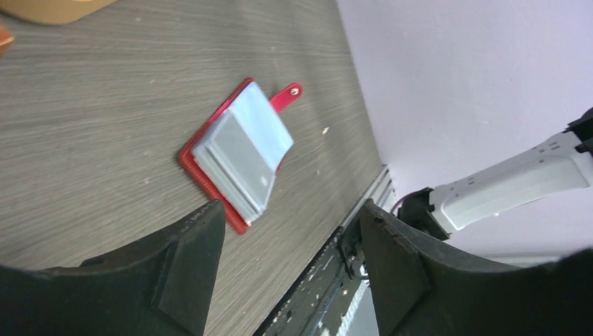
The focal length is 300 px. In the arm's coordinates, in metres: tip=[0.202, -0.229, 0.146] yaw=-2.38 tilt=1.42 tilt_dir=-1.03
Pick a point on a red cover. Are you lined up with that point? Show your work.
Red cover: at (291, 92)
Going straight down, the gripper lands at: (138, 237)
Error right in the image: about 0.143 m
Error up in the image: about 0.212 m
Image right, in the arm's axes = (cos(yaw), sin(yaw)) = (cos(-2.38), sin(-2.38)) = (-0.724, -0.690)
Image up, in the arm's axes = (-sin(yaw), cos(yaw)) = (0.690, -0.724)
Move = error right * image right + error up * image up = 0.143 * (-0.724, -0.690) + 0.212 * (0.690, -0.724) = (0.043, -0.252) m
Goal = tip + move = (0.202, -0.229) + (0.043, -0.252) = (0.245, -0.481) m
Distance to move = sqrt(0.043^2 + (-0.252)^2) = 0.256 m
Lined up (within 0.02 m)? 0.256 >= 0.02, so no
